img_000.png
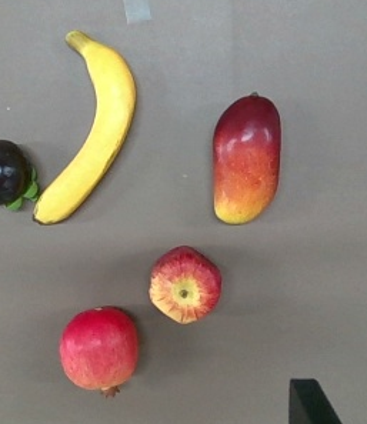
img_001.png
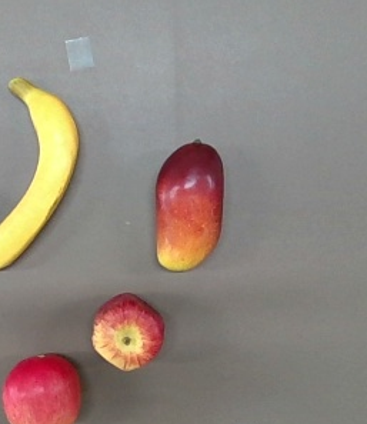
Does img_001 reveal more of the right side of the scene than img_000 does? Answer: yes
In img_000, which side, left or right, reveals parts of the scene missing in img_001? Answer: left
